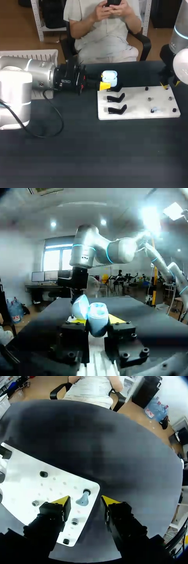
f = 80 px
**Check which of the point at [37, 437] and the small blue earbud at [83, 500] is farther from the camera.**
The point at [37, 437].

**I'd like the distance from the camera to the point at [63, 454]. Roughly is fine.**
15 cm.

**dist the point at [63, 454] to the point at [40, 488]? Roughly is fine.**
8 cm.

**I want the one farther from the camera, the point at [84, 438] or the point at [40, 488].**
The point at [84, 438].

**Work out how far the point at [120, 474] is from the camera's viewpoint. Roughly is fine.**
16 cm.

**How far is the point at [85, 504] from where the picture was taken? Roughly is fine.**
10 cm.

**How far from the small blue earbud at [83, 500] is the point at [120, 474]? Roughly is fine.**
9 cm.

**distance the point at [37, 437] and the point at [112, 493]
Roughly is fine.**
20 cm.

